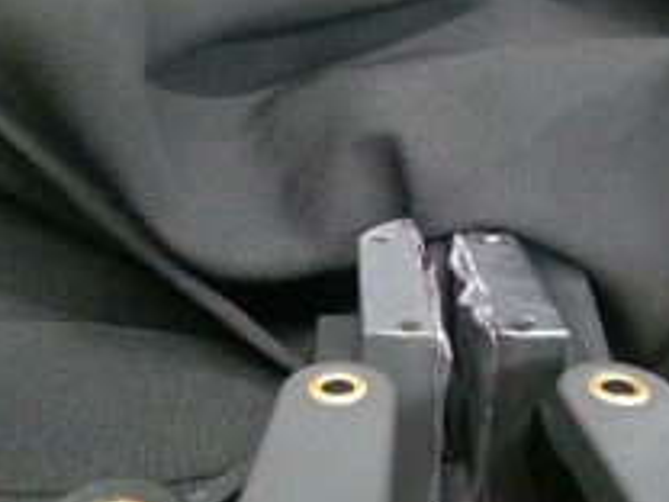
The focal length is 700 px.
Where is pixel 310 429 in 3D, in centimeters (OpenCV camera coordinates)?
(-0.2, 1.8, 6.8)

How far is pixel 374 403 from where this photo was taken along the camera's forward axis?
0.07m

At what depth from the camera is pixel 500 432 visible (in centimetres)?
8.5

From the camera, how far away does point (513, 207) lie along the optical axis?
126 mm

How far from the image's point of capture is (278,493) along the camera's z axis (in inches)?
2.36

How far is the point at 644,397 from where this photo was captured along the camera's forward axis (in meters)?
0.07

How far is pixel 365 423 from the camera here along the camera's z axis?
0.07 meters

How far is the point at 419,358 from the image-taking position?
8.2 cm

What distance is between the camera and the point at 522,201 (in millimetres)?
127

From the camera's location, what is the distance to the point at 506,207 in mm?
126
